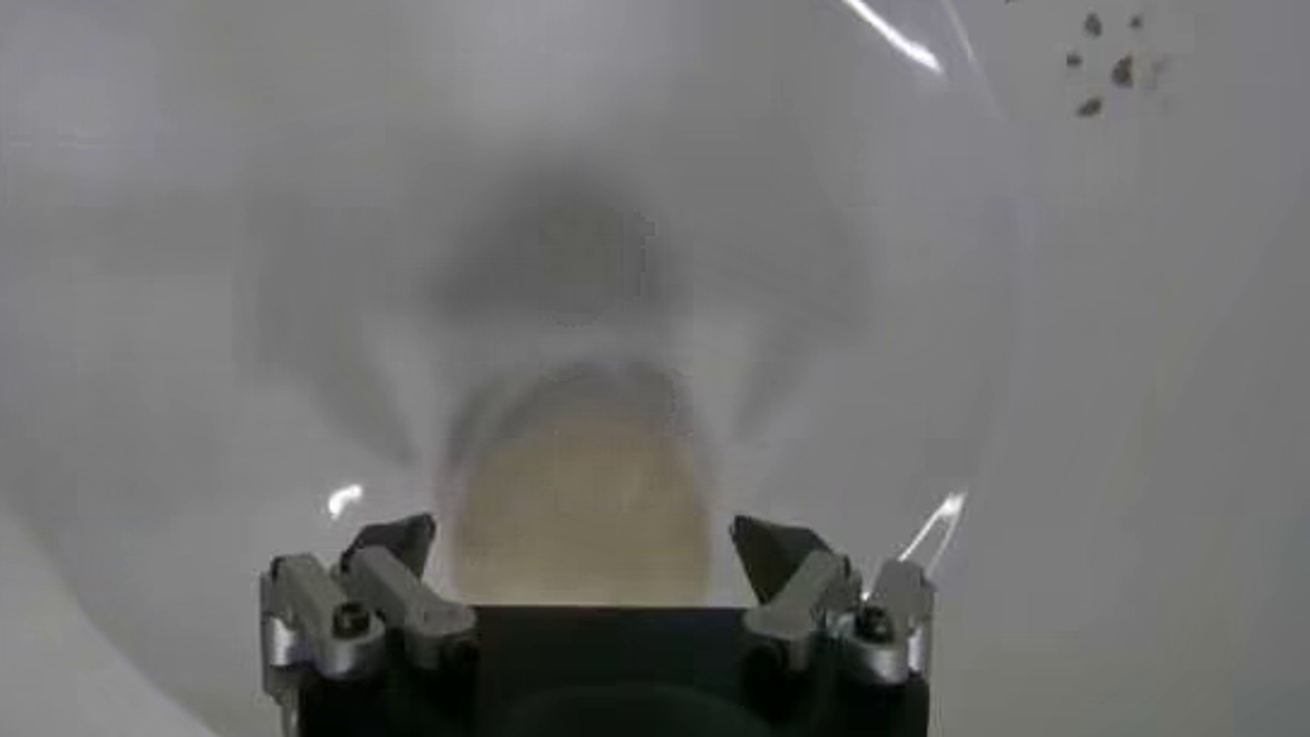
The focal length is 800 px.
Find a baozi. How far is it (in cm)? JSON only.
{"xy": [576, 490], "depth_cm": 26.2}
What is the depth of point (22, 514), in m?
0.239
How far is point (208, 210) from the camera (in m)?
0.244
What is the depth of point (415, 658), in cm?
14.7
